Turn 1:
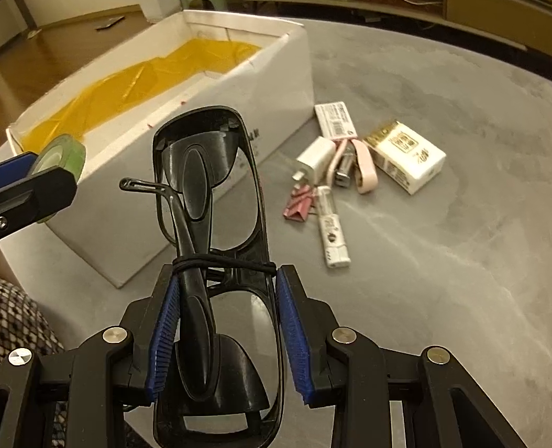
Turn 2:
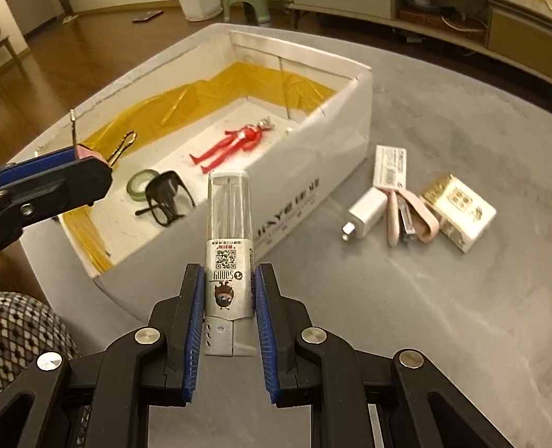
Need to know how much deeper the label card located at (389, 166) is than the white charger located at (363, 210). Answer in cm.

4.7 centimeters

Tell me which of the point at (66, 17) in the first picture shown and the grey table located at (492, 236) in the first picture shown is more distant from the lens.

The point at (66, 17) in the first picture shown

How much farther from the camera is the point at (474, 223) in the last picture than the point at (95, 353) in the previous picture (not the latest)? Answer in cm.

21.2 centimeters

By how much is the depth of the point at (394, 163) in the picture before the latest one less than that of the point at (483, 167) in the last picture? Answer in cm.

5.0 centimeters

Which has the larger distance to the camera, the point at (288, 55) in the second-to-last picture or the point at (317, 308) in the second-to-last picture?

The point at (288, 55) in the second-to-last picture

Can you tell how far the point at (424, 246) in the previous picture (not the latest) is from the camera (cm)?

26.9 centimeters

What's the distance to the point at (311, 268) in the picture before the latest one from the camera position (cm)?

27.4 centimeters

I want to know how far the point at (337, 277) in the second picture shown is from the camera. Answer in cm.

29.8 centimeters

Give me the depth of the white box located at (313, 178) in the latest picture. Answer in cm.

30.2 centimeters

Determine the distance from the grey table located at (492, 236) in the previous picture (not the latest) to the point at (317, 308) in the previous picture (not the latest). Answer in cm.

25.1 centimeters

